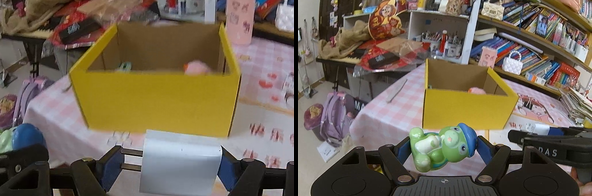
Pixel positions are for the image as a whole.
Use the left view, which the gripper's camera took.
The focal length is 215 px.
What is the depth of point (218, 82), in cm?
27.2
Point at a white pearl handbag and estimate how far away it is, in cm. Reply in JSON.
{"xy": [293, 15], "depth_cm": 58.4}
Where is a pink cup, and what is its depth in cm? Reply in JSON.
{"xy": [240, 15], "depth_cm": 56.1}
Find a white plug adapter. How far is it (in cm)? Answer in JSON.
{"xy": [179, 165], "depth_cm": 11.7}
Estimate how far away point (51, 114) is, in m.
0.397
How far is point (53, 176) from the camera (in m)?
0.078
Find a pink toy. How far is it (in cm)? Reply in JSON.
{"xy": [196, 68], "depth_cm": 41.9}
